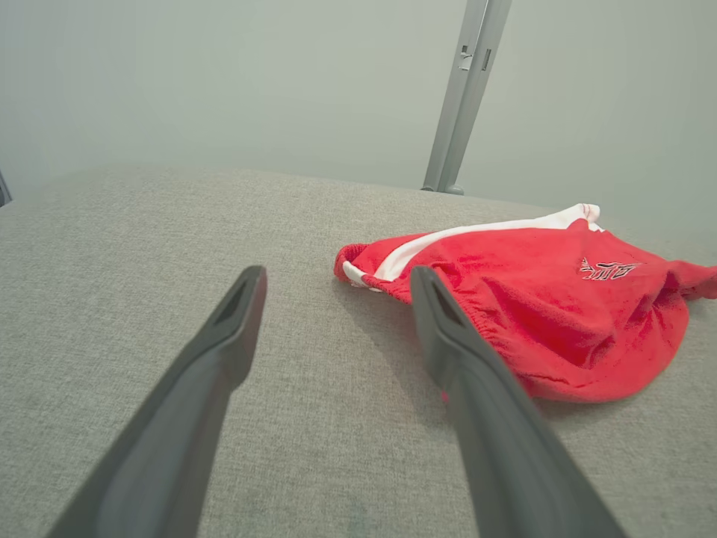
Q: how far between the pale wall at (223, 75) and the spot at pixel (627, 343)
No need to be exact.
A: Close to 72 centimetres.
Q: Is the spot at pixel (119, 182) or is the pale wall at (223, 75) the farther one from the camera?
A: The pale wall at (223, 75) is further.
Q: Can you tell how far the spot at pixel (208, 416) is from the camera? No need to be exact.
A: Around 7 centimetres.
Q: Now find how far the spot at pixel (686, 285) is from the spot at pixel (119, 182). No need to be exact.
A: They're about 52 centimetres apart.
Q: Depth reading at the spot at pixel (208, 128)? No need to be exact.
A: 71 centimetres.
